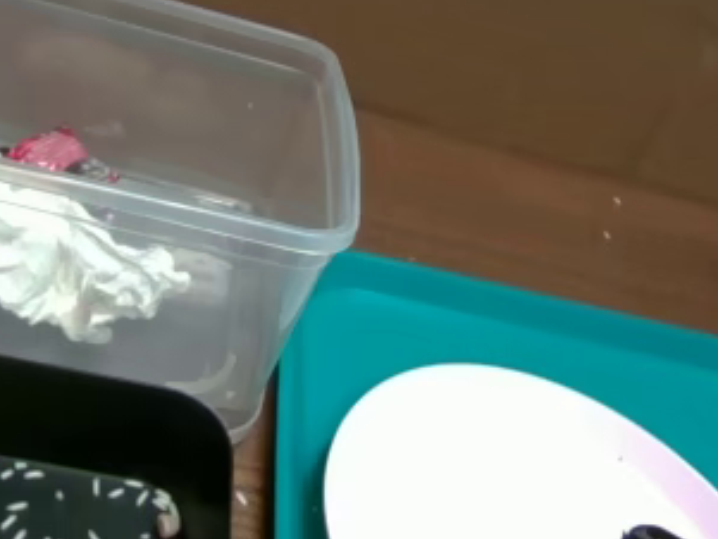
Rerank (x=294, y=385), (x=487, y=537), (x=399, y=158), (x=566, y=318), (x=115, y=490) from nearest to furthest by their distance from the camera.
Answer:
(x=115, y=490) < (x=487, y=537) < (x=294, y=385) < (x=566, y=318) < (x=399, y=158)

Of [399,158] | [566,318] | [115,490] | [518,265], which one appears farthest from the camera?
[399,158]

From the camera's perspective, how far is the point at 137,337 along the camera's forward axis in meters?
0.28

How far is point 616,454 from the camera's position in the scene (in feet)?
1.18

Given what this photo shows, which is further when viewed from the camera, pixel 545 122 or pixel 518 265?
pixel 545 122

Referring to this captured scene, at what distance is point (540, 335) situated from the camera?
0.44 metres

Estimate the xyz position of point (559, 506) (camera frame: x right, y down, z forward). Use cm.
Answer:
(8.1, 9.8, 33.2)

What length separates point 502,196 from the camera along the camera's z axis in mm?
576

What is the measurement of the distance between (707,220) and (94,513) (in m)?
0.56

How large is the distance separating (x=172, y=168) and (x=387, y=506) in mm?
223

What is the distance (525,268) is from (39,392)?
0.33 metres

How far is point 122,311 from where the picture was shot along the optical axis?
0.875ft

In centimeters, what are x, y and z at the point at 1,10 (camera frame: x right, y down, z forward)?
(-17.7, -12.9, 36.4)

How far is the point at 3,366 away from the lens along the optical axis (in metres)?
0.24

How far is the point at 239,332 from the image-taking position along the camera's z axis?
278 millimetres

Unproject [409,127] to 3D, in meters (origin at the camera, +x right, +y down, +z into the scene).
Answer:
(0.037, -0.111, 0.620)

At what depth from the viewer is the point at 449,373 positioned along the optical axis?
0.35 m

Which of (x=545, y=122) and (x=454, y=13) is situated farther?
(x=545, y=122)

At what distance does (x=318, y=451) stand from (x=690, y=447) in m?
0.20

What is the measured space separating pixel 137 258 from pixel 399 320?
184 millimetres

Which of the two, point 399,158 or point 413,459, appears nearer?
point 413,459

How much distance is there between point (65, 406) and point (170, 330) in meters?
0.05

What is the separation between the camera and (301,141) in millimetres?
369
